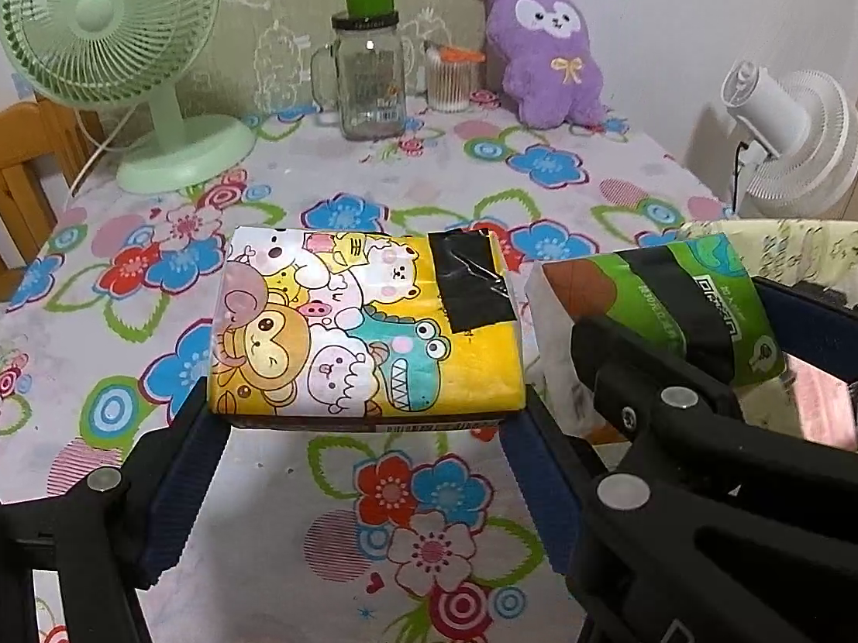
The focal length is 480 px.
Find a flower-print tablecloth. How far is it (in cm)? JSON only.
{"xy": [435, 540], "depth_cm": 19.5}
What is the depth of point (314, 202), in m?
0.425
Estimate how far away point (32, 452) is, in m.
0.234
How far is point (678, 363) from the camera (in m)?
0.076
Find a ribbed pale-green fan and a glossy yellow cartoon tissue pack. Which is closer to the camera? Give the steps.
Ribbed pale-green fan: pixel (108, 29), depth ≈ 32.3 cm
Glossy yellow cartoon tissue pack: pixel (364, 324), depth ≈ 11.0 cm
Comparison: 11.0 < 32.3
Closer to the camera: glossy yellow cartoon tissue pack
